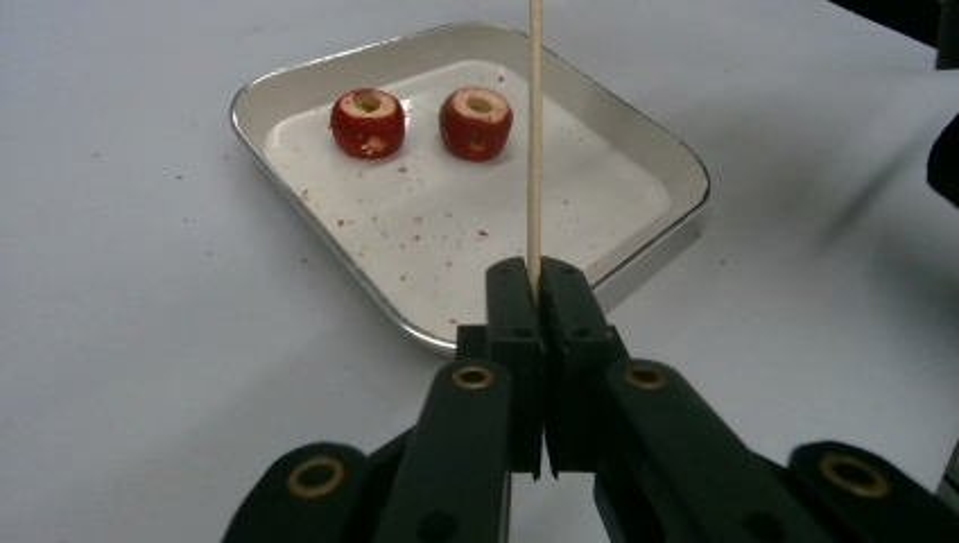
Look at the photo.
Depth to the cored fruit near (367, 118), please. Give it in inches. 7.3
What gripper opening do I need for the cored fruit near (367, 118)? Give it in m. 0.027
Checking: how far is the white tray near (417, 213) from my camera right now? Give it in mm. 183
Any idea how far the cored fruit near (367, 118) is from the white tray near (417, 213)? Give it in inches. 1.6
